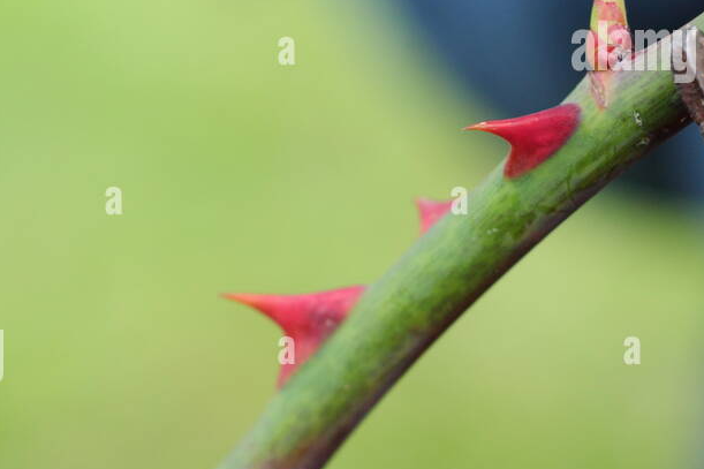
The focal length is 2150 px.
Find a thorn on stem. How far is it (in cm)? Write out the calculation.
Location: (303, 318)
Edge pixels: (224, 296), (350, 309)
Span in the image = √((350 - 224)² + (309 - 296)²) = 127 px
True span ≈ 1.2 cm
Depth = focal length · true span / span in the image = 2150 · 1.2 / 127 = 20.3 cm
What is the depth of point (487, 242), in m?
0.185
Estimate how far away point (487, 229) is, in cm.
18.5
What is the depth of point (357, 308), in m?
0.195
